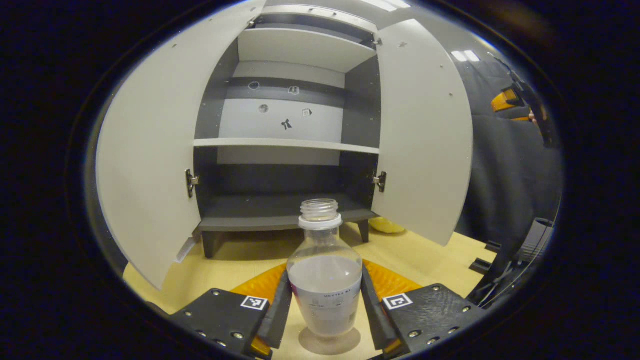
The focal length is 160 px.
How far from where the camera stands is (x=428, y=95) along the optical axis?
248 millimetres

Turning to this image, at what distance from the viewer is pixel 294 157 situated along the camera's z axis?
0.590m

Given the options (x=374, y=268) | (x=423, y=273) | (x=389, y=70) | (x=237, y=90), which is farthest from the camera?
(x=237, y=90)

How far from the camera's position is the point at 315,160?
625 mm

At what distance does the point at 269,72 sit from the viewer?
49.1 centimetres

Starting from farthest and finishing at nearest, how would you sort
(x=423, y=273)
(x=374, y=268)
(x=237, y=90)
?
1. (x=237, y=90)
2. (x=423, y=273)
3. (x=374, y=268)

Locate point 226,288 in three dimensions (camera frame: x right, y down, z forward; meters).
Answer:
(-0.198, 0.253, 0.220)

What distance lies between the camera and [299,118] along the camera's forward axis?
0.603 m

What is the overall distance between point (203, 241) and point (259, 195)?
0.264 metres

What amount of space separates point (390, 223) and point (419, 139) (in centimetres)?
30.9

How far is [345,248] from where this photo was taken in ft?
0.363

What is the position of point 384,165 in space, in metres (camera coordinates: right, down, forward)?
(0.166, -0.051, 0.391)

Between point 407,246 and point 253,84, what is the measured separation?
0.864m

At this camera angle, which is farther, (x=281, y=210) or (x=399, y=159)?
(x=281, y=210)

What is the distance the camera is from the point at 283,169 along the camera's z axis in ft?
1.900

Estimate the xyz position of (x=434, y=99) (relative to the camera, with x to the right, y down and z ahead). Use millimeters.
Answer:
(248, -206, 235)

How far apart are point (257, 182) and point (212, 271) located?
15.06 inches

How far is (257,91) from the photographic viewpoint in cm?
50.1

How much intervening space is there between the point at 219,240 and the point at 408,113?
2.154ft

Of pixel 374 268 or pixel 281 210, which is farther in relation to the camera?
pixel 281 210

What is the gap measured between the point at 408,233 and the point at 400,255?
5.74 inches

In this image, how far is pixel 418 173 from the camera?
0.295 m

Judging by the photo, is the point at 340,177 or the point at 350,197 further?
the point at 340,177
